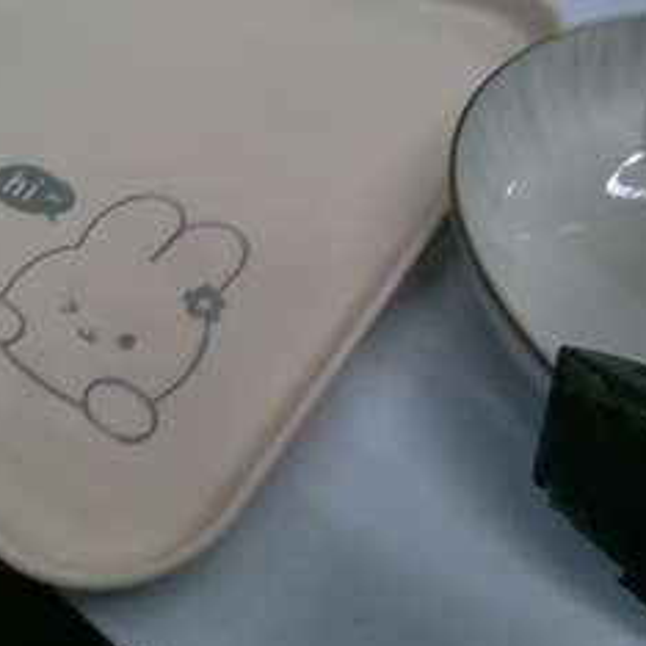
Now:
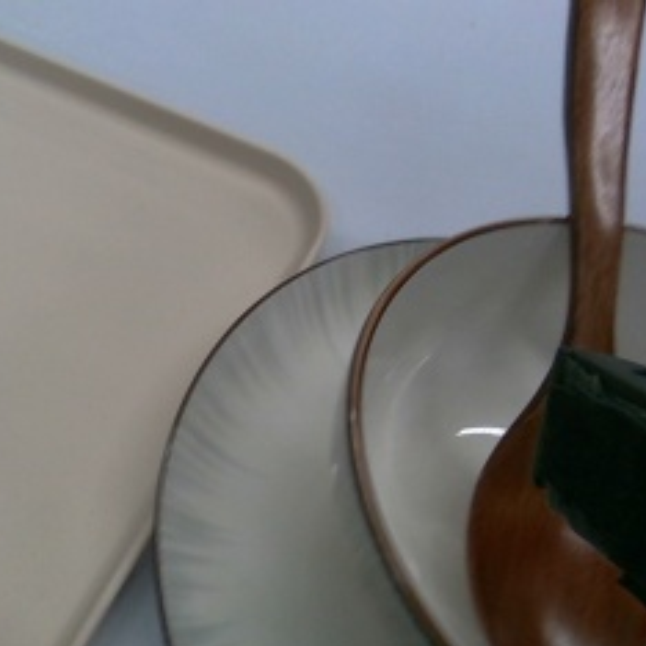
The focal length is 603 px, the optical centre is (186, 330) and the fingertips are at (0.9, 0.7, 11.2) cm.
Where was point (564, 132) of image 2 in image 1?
out of view
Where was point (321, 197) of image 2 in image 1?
[554, 13]
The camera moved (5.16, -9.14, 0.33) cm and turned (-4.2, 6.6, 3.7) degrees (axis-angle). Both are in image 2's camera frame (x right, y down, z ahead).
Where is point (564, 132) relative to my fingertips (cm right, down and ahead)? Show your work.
Match in image 1: out of view, so can't triangulate
Depth ≈ 13.9 cm
Right of the camera = (x - centre x) · depth / focal length = (564 - 186) · 13.9 / 603 = 8.7 cm
Down from the camera = (y - centre y) · depth / focal length = (132 - 330) · 13.9 / 603 = -4.6 cm
From the fingertips = (right, down, depth) - fingertips = (8.7, -4.6, 13.9) - (0.9, 0.7, 11.2) = (7.8, -5.3, 2.7) cm
Would the fingertips close on that exact spot? no
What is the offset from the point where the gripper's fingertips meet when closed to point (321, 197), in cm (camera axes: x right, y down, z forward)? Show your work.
Match in image 1: (554, 13)
Lens distortion: small
Corrected for the turn = (554, 13) rotated by (4.2, -6.6, -3.7) degrees = (456, -45)
Parallax in y = -45 - 197 = -242 px
Pixels from centre = -45 - 330 = -375 px
Depth = (focal length · move down - pixels from centre · move ahead) / parallax = (603 · (-9.14) - (-375) · 0.33) / (-242) = (-5511.42 - (-123.75)) / (-242) = -5387.67 / (-242) = 22.3 cm
Right of the camera = (x - centre x) · depth / focal length = (321 - 186) · 22.3 / 603 = 5.0 cm
Down from the camera = (y - centre y) · depth / focal length = (197 - 330) · 22.3 / 603 = -4.9 cm
From the fingertips = (right, down, depth) - fingertips = (5.0, -4.9, 22.3) - (0.9, 0.7, 11.2) = (4.1, -5.6, 11.1) cm
Would the fingertips close on that exact spot? no
